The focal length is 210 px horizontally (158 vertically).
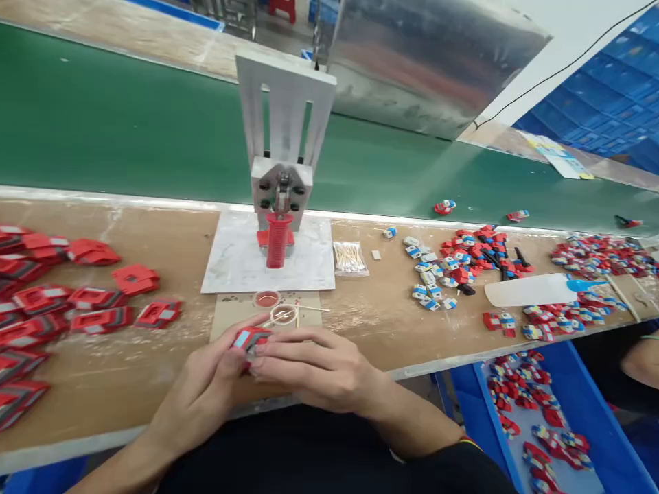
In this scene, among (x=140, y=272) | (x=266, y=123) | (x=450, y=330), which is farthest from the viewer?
(x=450, y=330)

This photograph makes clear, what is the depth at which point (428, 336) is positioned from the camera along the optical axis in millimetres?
386

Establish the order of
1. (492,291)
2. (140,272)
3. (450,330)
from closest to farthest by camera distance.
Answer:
(140,272)
(450,330)
(492,291)

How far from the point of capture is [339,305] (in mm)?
382

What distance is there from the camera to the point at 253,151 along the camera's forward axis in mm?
230

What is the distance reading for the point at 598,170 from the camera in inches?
54.47

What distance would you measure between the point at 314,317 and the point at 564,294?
45.0cm

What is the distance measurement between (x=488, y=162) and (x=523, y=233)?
2.456 feet

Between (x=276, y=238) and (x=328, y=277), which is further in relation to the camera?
(x=328, y=277)

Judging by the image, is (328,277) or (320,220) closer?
(328,277)

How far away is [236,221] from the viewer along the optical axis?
1.306 ft

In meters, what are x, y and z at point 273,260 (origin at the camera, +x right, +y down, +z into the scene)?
(-0.062, 0.021, 0.258)

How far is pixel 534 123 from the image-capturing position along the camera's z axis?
1.48 m

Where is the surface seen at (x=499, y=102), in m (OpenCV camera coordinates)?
(0.896, -1.015, 1.026)

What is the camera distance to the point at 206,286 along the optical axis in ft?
1.14

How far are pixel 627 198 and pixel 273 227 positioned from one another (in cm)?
244.6

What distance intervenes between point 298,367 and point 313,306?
202 mm

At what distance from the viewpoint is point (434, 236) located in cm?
52.6

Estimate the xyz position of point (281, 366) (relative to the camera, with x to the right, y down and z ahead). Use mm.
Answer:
(-36, 121, 169)

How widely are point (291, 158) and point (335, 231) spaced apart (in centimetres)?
24.7

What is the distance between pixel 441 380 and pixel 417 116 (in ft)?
3.72

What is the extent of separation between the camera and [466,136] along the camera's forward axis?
3.552 feet
